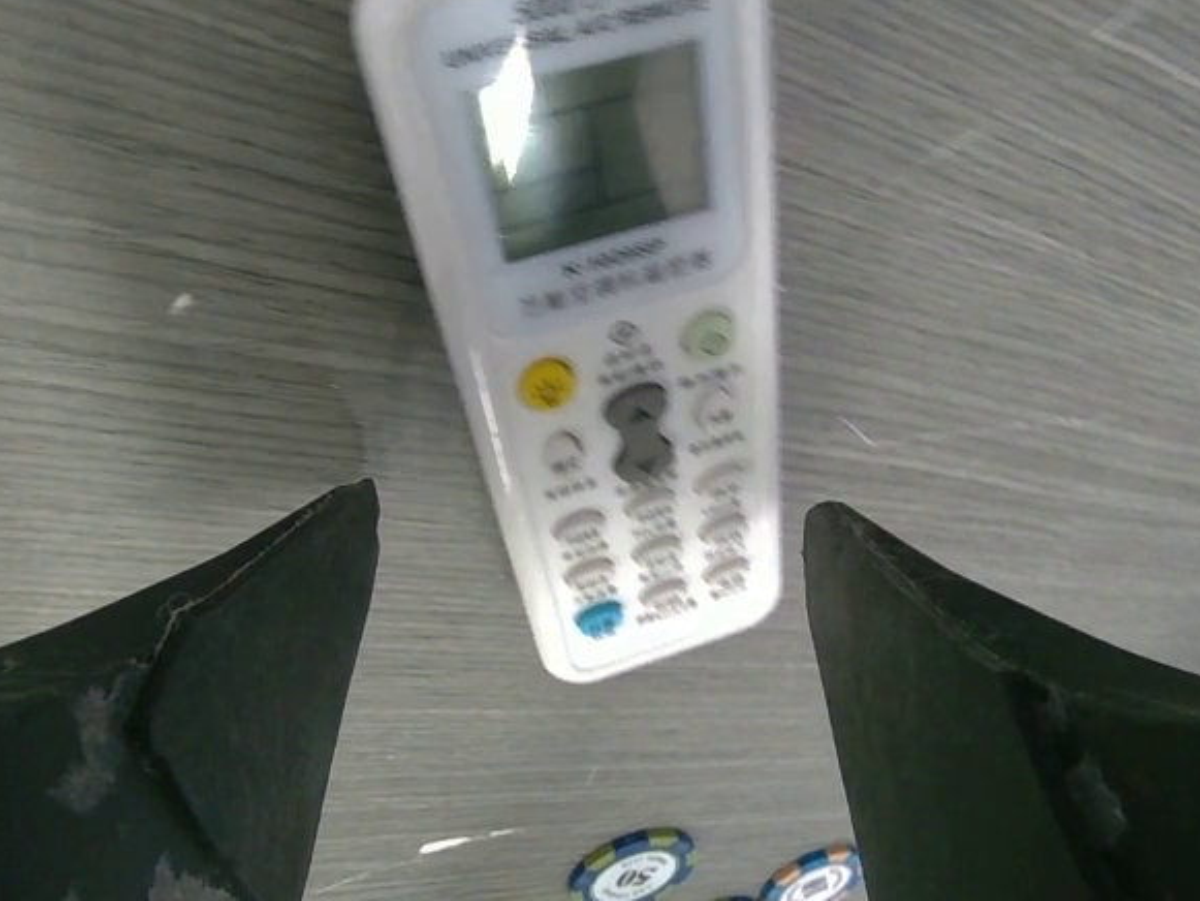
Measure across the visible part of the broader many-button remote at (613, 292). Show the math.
Real size ≈ 5.0 cm
Edges: (436, 315), (776, 272)
Apparent size = √((776 − 436)² + (315 − 272)²) = 343 px
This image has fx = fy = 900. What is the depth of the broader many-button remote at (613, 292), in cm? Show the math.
Depth = focal length × real size ÷ apparent size = 900 × 5.0 ÷ 343 = 13.1 cm
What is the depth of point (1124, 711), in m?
0.058
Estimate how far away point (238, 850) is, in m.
0.093
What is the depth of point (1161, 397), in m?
0.221
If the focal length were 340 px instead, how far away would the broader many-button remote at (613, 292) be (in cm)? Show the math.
Depth = focal length × real size ÷ apparent size = 340 × 5.0 ÷ 343 = 5.0 cm
